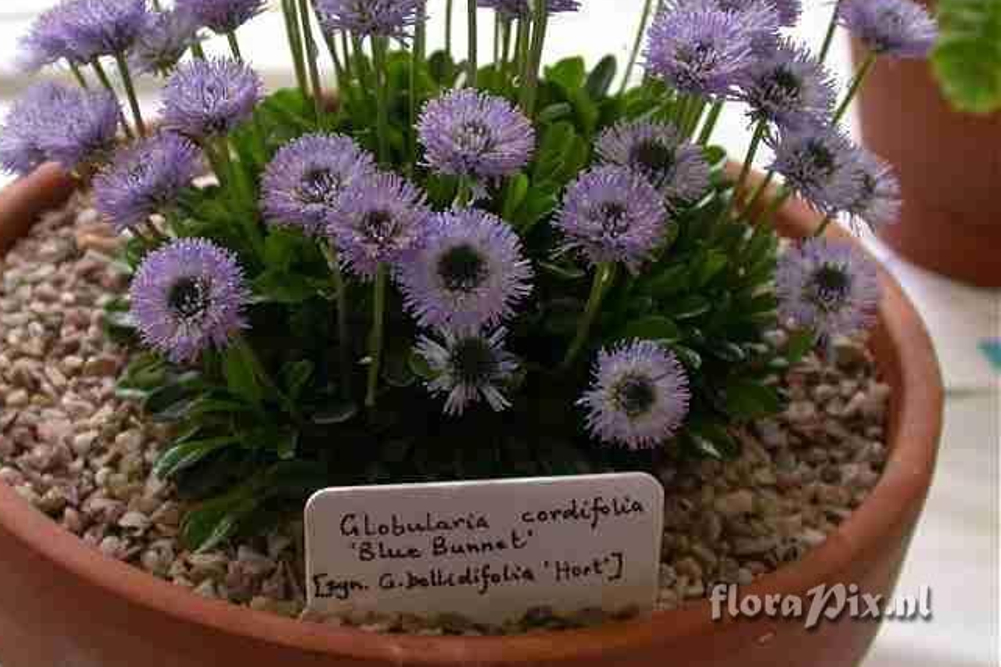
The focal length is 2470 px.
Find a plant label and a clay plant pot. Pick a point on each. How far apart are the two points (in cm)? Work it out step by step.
Plant label: at (485, 546), depth ≈ 41.7 cm
Clay plant pot: at (184, 627), depth ≈ 40.6 cm
Gap across the image ≈ 5.1 cm
Depth gap = 41.7 - 40.6 = 1.1 cm
Distance = √(gap across the image² + depth gap²) = √(5.1² + 1.1²) = 5.2 cm
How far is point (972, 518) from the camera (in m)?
0.583
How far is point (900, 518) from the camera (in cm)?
43.6
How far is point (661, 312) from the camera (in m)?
0.449
